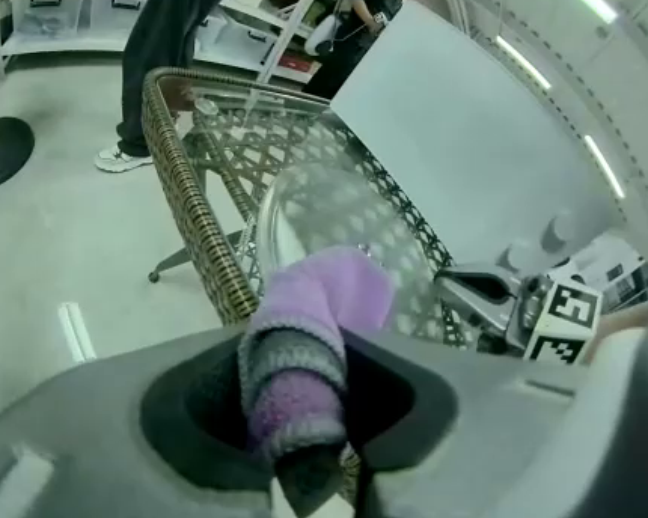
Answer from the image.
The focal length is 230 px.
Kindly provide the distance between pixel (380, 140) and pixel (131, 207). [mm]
My estimate is 870 millimetres.
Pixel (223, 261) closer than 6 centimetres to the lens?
No.
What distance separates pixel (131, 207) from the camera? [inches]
25.8 inches, roughly.
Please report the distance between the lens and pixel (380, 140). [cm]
Close to 35.2 centimetres.
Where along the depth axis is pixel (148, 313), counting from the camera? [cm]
59.4 centimetres.
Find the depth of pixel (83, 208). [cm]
That's 53.3 centimetres.
